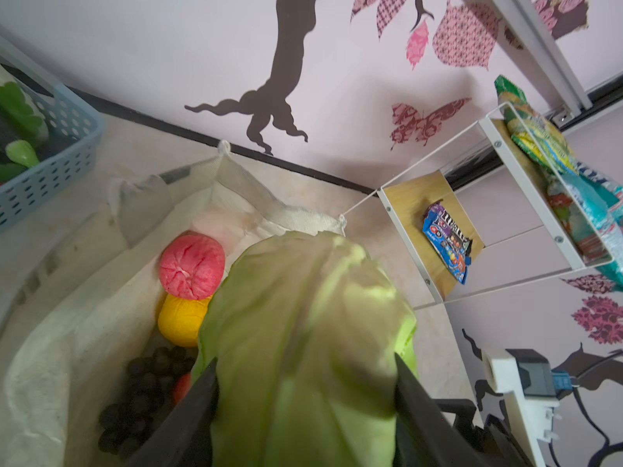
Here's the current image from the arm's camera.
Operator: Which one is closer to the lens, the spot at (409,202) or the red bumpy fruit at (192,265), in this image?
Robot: The red bumpy fruit at (192,265) is closer.
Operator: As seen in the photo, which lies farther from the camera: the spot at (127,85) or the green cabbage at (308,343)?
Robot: Looks like the spot at (127,85).
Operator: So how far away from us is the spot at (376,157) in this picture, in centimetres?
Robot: It's roughly 68.9 cm from the lens.
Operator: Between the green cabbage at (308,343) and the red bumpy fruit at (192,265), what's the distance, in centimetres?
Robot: About 22.0 cm, straight-line.
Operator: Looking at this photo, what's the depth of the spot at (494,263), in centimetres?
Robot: That's 71.3 cm.
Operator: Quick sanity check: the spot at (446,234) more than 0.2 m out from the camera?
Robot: Yes.
